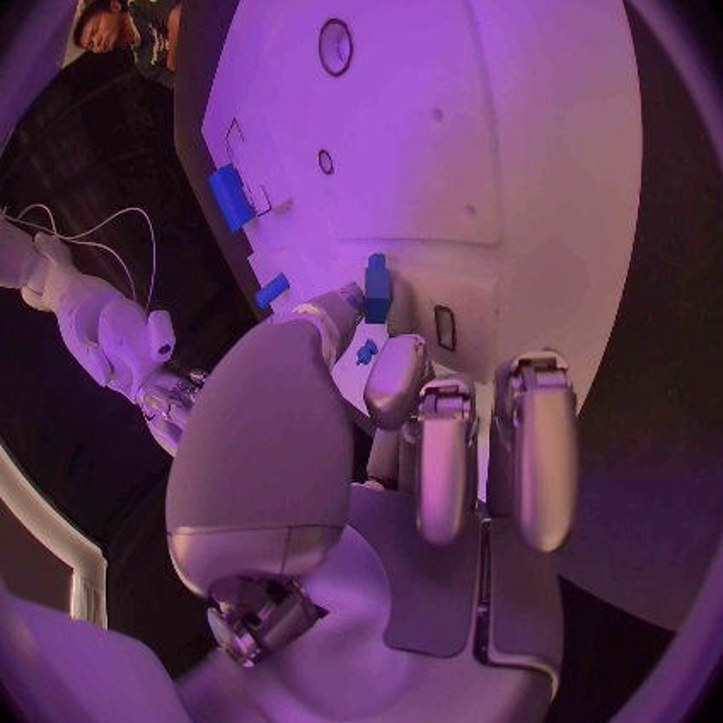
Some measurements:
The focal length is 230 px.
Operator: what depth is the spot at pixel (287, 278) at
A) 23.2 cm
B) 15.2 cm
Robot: A) 23.2 cm
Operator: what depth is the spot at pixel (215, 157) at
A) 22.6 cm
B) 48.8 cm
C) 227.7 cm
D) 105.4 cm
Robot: A) 22.6 cm
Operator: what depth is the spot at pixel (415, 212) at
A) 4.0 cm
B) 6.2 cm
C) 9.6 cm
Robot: C) 9.6 cm
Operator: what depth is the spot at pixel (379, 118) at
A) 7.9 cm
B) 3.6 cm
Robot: A) 7.9 cm
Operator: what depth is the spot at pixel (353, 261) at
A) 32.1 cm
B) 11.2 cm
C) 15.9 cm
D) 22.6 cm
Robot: C) 15.9 cm
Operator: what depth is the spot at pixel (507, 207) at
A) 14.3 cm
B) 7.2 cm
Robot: B) 7.2 cm
